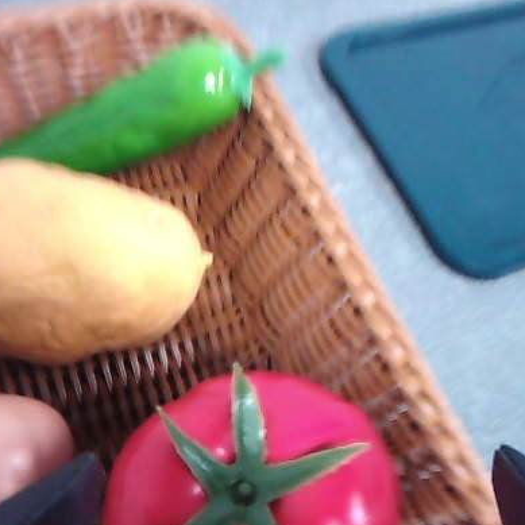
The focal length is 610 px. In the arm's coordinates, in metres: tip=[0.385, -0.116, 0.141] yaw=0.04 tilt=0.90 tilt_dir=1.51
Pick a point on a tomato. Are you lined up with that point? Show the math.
Tomato: pixel (251, 508)
Spot straight below the gripper: (287, 507)
Offset right in the picture ≈ -0.008 m
Offset up in the picture ≈ -0.001 m
Picture right, in the arm's axes = (cos(yaw), sin(yaw)) = (cos(0.04), sin(0.04)) = (0.999, 0.040)
Picture up, in the arm's axes = (-sin(yaw), cos(yaw)) = (-0.040, 0.999)
Move = offset right × picture right + offset up × picture up = -0.008 × (0.999, 0.040) + (-0.001) × (-0.040, 0.999) = (-0.008, -0.001) m
New position = tip + move = (0.385, -0.116) + (-0.008, -0.001) = (0.377, -0.117) m
Distance to move = √((-0.008)² + (-0.001)²) = 0.008 m
Lined up (within 0.02 m)? 0.008 < 0.02, so yes
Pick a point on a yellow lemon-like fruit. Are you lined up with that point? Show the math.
Yellow lemon-like fruit: pixel (47, 258)
Spot straight below the gripper: (287, 507)
Offset right in the picture ≈ -0.070 m
Offset up in the picture ≈ 0.071 m
Picture right, in the arm's axes = (cos(yaw), sin(yaw)) = (cos(0.04), sin(0.04)) = (0.999, 0.040)
Picture up, in the arm's axes = (-sin(yaw), cos(yaw)) = (-0.040, 0.999)
Move = offset right × picture right + offset up × picture up = -0.070 × (0.999, 0.040) + 0.071 × (-0.040, 0.999) = (-0.073, 0.068) m
New position = tip + move = (0.385, -0.116) + (-0.073, 0.068) = (0.312, -0.048) m
Distance to move = √((-0.073)² + 0.068²) = 0.100 m
Lined up (within 0.02 m)? 0.100 ≥ 0.02, so no
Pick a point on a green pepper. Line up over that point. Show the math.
Green pepper: pixel (120, 119)
Spot straight below the gripper: (287, 507)
Offset right in the picture ≈ -0.060 m
Offset up in the picture ≈ 0.138 m
Picture right, in the arm's axes = (cos(yaw), sin(yaw)) = (cos(0.04), sin(0.04)) = (0.999, 0.040)
Picture up, in the arm's axes = (-sin(yaw), cos(yaw)) = (-0.040, 0.999)
Move = offset right × picture right + offset up × picture up = -0.060 × (0.999, 0.040) + 0.138 × (-0.040, 0.999) = (-0.065, 0.135) m
New position = tip + move = (0.385, -0.116) + (-0.065, 0.135) = (0.320, 0.019) m
Distance to move = √((-0.065)² + 0.135²) = 0.150 m
Lined up before the move (within 0.02 m)? 0.150 ≥ 0.02, so no
